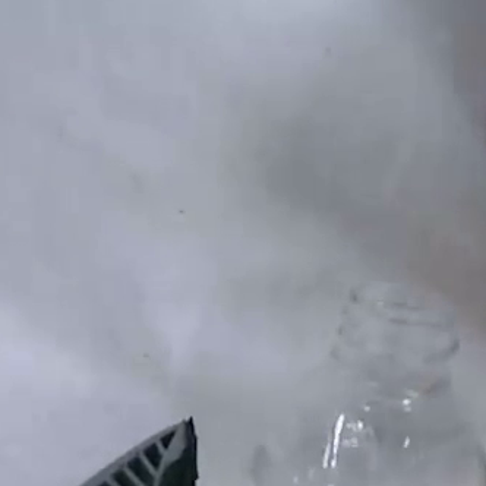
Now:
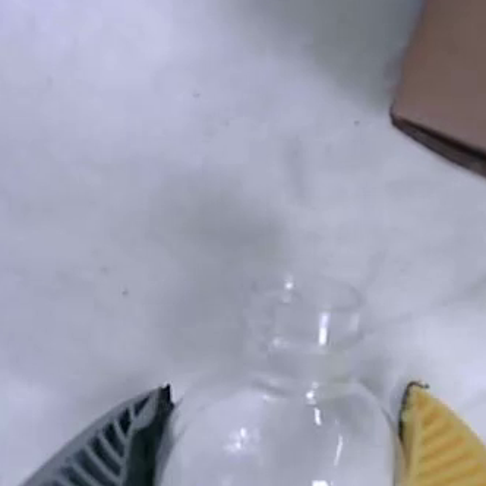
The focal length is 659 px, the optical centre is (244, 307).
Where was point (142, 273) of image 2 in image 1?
[198, 165]
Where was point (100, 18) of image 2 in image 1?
out of view
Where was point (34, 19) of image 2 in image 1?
out of view
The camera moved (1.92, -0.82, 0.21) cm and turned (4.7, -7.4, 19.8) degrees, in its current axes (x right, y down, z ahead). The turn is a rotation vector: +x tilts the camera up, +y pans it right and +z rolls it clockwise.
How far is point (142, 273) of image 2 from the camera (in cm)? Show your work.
Match in image 1: (198, 165)
Lens distortion: small
Without the rotation = (198, 165) rotated by (-4.7, 7.4, -19.8) degrees = (246, 229)
Parallax in x = 246 - 142 = 104 px
Pixels from centre = 246 - 244 = 2 px
Depth = (focal length * move right - pixels from centre * move ahead) / parallax = (659 * 1.92 - 2 * 0.21) / 104 = (1265.28 - 0.42) / 104 = 1264.86 / 104 = 12.2 cm
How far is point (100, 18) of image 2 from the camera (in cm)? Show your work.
Match in image 1: out of view, so can't triangulate
Depth by eye ~ 10.7 cm
